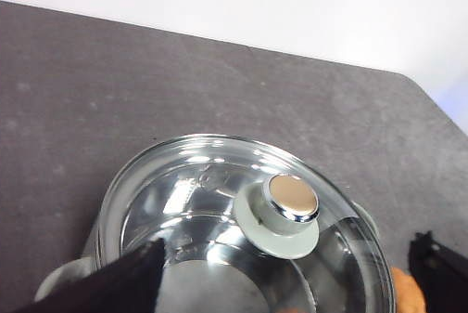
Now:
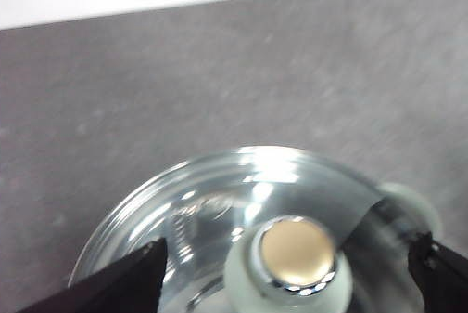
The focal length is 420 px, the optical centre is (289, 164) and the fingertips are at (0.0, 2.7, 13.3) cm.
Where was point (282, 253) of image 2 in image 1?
[283, 194]
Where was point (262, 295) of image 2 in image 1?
[259, 222]
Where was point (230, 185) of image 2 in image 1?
[233, 164]
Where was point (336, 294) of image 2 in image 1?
[309, 237]
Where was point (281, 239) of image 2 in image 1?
[283, 185]
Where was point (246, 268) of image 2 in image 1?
[251, 205]
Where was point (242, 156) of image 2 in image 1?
[247, 146]
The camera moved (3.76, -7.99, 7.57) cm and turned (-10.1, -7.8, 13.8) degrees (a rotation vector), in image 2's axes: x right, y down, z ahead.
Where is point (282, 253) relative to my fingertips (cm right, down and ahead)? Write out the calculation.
Match in image 1: (283, 194)
Lens distortion: small
Corrected for the turn = (283, 194) rotated by (10.1, 7.8, -13.8) degrees = (339, 114)
Disparity in y = 114 - 253 = -139 px
Pixels from centre = 114 - 164 = -50 px
Depth = (focal length * move down - pixels from centre * move ahead) / disparity = (420 * (-7.99) - (-50) * 7.57) / (-139) = (-3355.8 - (-378.5)) / (-139) = -2977.3 / (-139) = 21.4 cm
Right of the camera = (x - centre x) * depth / focal length = (282 - 289) * 21.4 / 420 = -0.4 cm
Down from the camera = (y - centre y) * depth / focal length = (253 - 164) * 21.4 / 420 = 4.5 cm
Offset = (right, down, depth) - fingertips = (-0.4, 4.5, 21.4) - (0.0, 2.7, 13.3) = (-0.4, 1.8, 8.1) cm
If I closed now, would that point be between the fingertips? no
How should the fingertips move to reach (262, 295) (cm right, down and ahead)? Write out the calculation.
Match in image 1: (259, 222)
Lens distortion: small
Corrected for the turn = (259, 222) rotated by (10.1, 7.8, -13.8) degrees = (322, 147)
Disparity in y = 147 - 295 = -148 px
Pixels from centre = 147 - 164 = -17 px
Depth = (focal length * move down - pixels from centre * move ahead) / disparity = (420 * (-7.99) - (-17) * 7.57) / (-148) = (-3355.8 - (-128.69)) / (-148) = -3227.11 / (-148) = 21.8 cm
Right of the camera = (x - centre x) * depth / focal length = (262 - 289) * 21.8 / 420 = -1.4 cm
Down from the camera = (y - centre y) * depth / focal length = (295 - 164) * 21.8 / 420 = 6.8 cm
Offset = (right, down, depth) - fingertips = (-1.4, 6.8, 21.8) - (0.0, 2.7, 13.3) = (-1.4, 4.1, 8.5) cm
If I closed now, would that point be between the fingertips? no
